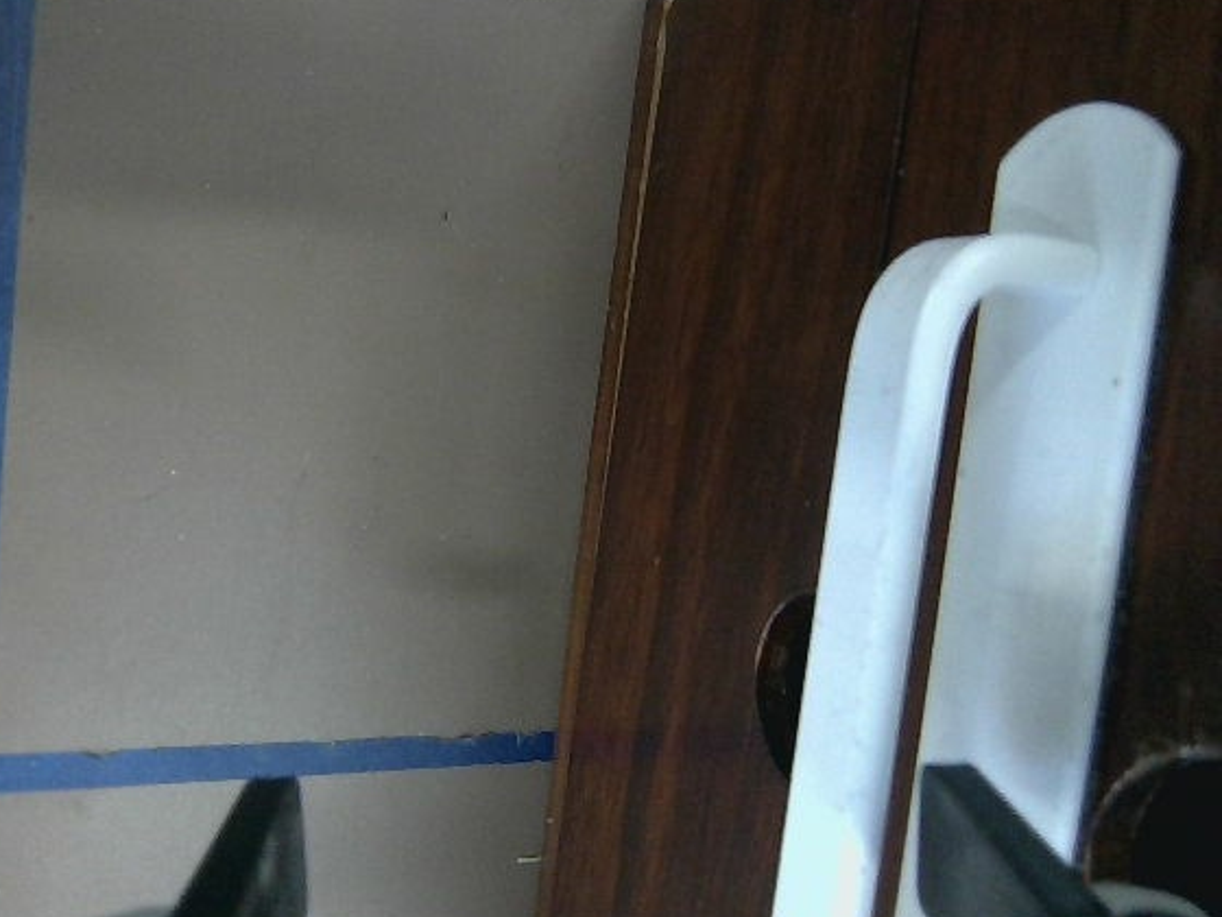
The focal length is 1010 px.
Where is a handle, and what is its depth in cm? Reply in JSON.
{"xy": [1063, 278], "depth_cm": 14.4}
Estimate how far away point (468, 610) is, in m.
0.296
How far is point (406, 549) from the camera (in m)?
0.287
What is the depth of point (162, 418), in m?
0.258
